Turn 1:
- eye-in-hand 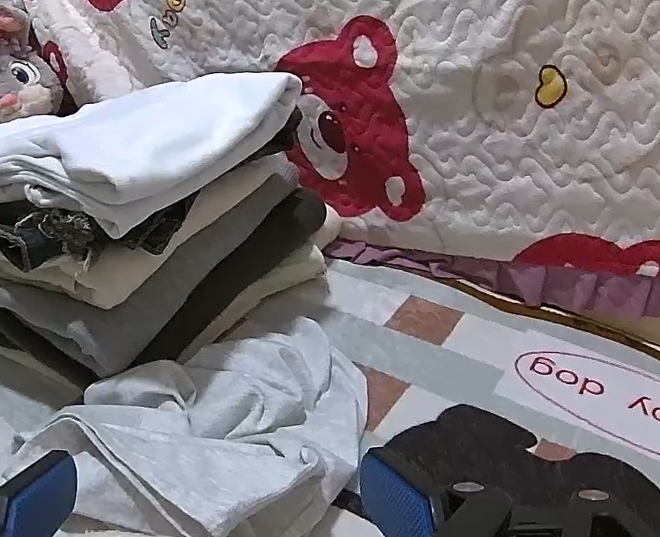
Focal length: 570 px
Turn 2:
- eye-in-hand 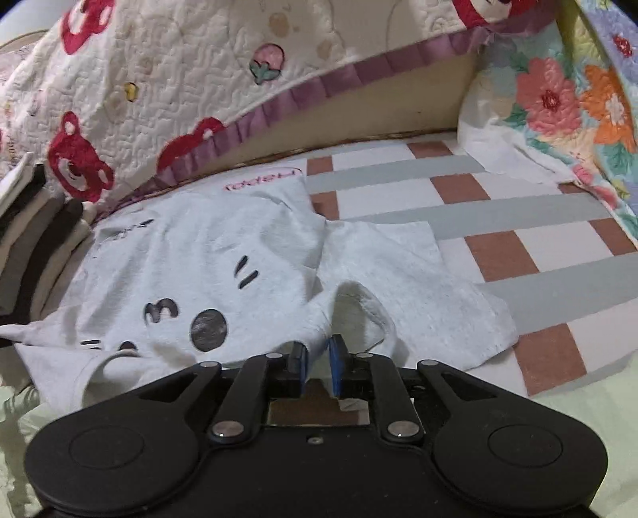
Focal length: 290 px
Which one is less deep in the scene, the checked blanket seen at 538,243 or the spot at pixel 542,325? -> the spot at pixel 542,325
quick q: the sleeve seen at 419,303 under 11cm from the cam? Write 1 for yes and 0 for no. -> 0
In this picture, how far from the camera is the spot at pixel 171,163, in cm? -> 54.3cm
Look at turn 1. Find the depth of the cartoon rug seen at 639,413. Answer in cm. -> 47.5cm
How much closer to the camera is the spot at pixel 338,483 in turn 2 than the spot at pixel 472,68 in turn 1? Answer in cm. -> 49.3cm
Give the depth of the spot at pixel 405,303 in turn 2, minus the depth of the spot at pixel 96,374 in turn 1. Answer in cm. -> -22.4cm
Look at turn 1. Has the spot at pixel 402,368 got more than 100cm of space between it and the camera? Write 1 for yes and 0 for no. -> 0
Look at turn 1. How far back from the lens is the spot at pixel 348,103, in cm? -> 64.7cm
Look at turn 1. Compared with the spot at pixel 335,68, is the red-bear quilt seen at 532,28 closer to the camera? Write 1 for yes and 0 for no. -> 1
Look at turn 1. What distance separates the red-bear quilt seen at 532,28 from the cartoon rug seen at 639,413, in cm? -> 36.6cm
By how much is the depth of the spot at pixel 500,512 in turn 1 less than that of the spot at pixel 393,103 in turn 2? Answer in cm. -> 37.3cm
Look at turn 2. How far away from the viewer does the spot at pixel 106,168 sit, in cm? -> 53.2cm
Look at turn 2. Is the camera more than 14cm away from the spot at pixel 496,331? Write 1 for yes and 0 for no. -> 1
